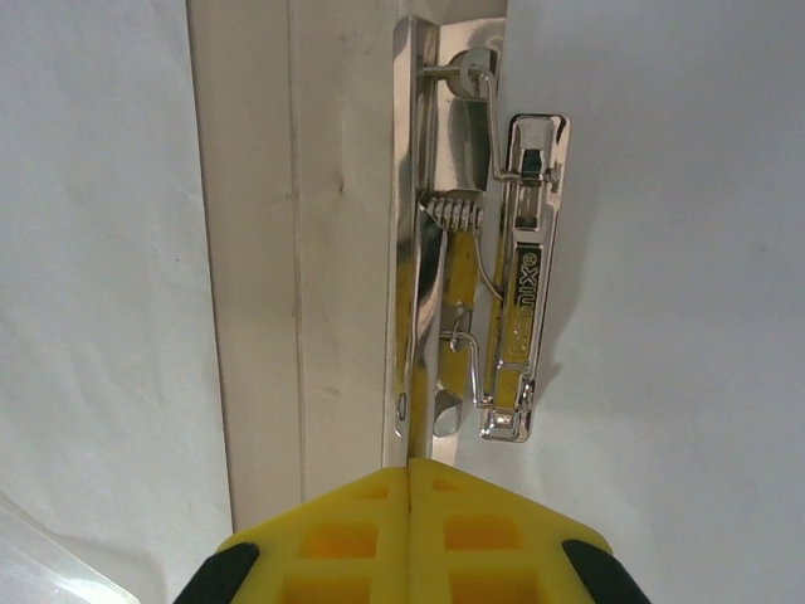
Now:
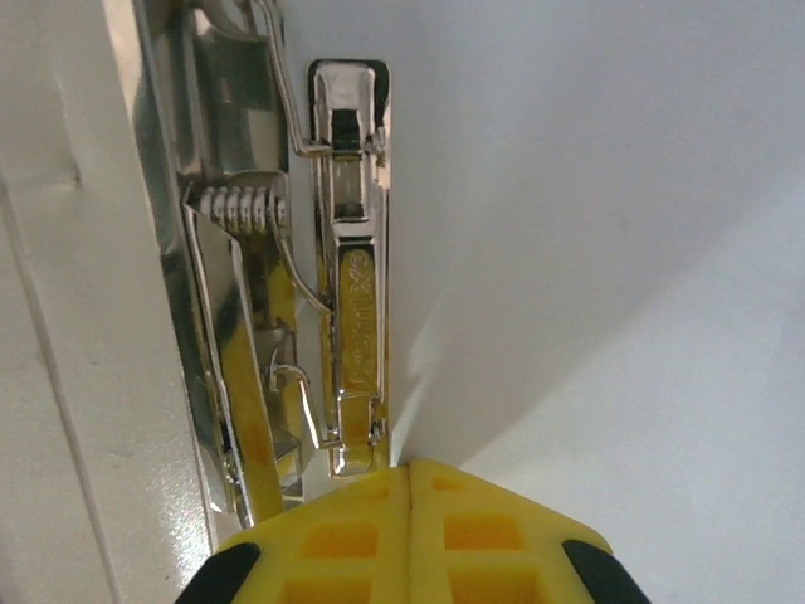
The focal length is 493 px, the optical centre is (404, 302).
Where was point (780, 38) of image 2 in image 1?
out of view
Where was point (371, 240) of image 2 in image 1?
[540, 246]
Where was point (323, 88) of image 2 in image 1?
[519, 134]
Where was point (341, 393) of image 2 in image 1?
[500, 363]
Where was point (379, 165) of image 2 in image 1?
[552, 191]
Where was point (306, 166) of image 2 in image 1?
[499, 188]
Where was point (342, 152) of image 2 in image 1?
[527, 180]
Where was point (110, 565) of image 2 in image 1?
[306, 477]
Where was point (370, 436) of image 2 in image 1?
[517, 405]
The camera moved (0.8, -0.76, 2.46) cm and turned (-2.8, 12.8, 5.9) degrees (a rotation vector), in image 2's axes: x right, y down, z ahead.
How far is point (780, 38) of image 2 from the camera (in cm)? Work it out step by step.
Match in image 1: out of view, so can't triangulate
Depth ≈ 7.4 cm
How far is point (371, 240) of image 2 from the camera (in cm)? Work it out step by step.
Match in image 1: (540, 246)
Lens distortion: small
Corrected for the turn = (540, 246) rotated by (2.8, -12.8, -5.9) degrees = (420, 216)
Shift in x = 420 − 371 = 49 px
Pixels from centre = 420 − 404 = 16 px
Depth = (focal length × move right − pixels from centre × move ahead) / shift = (493 × 0.8 − 16 × 2.46) / 49 = (394.4 − 39.36) / 49 = 355.04 / 49 = 7.2 cm
